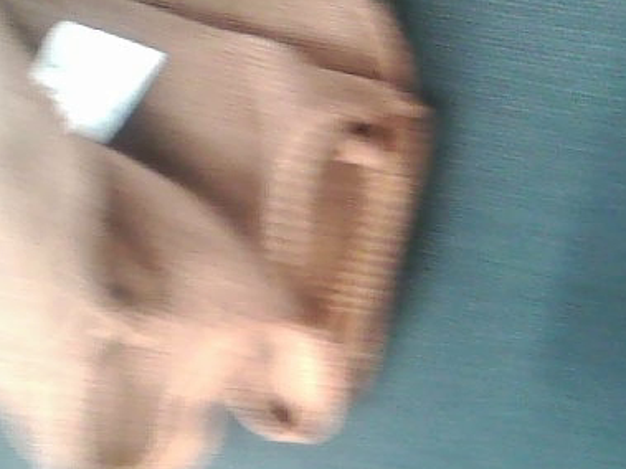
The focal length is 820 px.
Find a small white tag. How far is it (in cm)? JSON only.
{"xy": [94, 73], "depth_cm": 22.2}
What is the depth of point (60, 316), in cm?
21.8
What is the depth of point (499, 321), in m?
0.208
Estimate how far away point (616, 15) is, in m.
0.184
